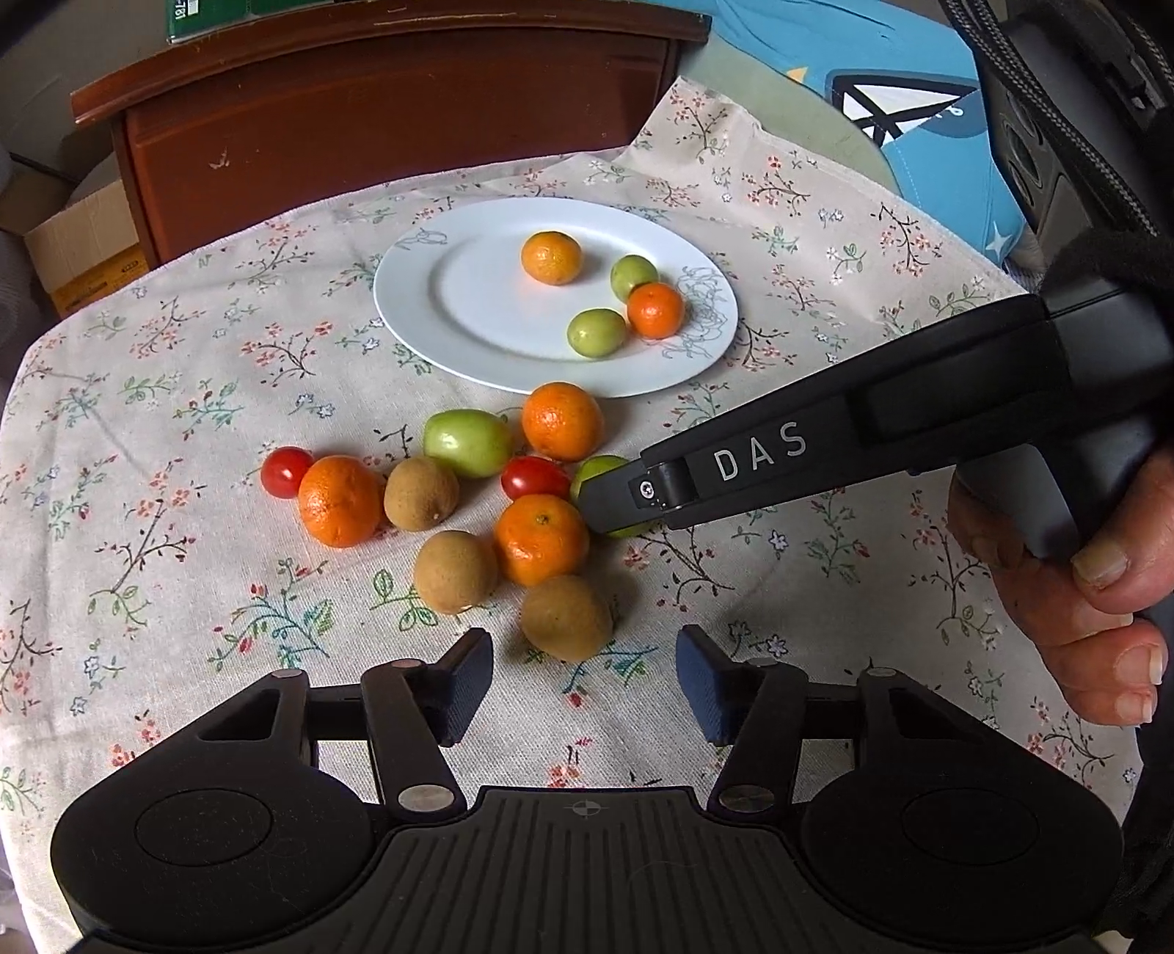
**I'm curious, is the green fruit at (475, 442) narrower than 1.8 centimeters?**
no

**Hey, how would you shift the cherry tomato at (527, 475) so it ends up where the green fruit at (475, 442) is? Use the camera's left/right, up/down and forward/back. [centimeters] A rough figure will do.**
left: 2 centimeters / up: 1 centimeter / forward: 0 centimeters

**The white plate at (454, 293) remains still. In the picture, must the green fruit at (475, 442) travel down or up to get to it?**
up

